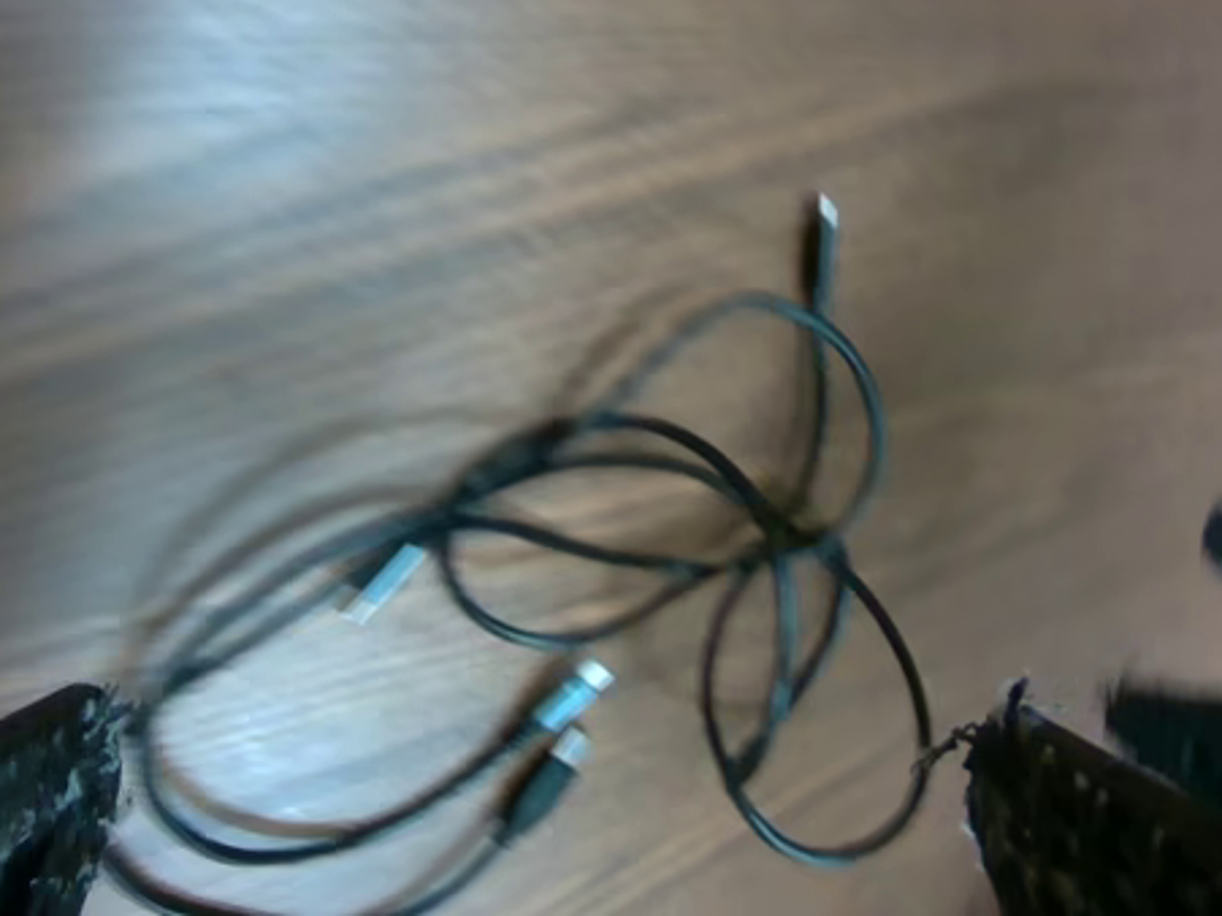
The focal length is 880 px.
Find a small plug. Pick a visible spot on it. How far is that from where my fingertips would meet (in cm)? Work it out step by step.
Where the fingertips would meet: at (546, 741), depth ≈ 9.5 cm
Small plug: at (543, 784), depth ≈ 31.5 cm
Forward = object depth - fingertip depth = 31.5 - 9.5 = 22.0 cm
Right of the fingertips ≈ -0.3 cm
Down from the fingertips ≈ 9.3 cm
Straight-line distance = √(forward² + right² + down²) = √(22.0² + (-0.3)² + 9.3²) = 23.9 cm
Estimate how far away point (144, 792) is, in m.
0.253
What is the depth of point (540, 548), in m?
0.289
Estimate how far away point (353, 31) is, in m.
0.218
